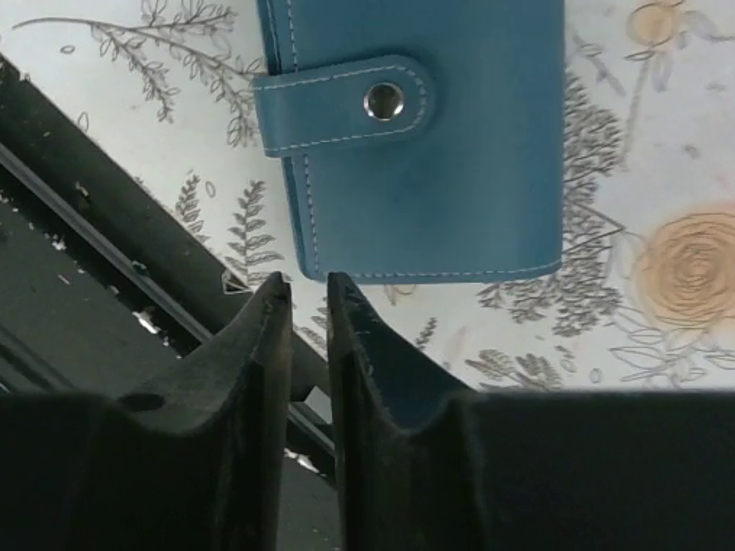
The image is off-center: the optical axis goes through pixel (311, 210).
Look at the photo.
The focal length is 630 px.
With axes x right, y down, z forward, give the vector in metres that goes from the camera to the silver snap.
0.019, -0.029, 0.159
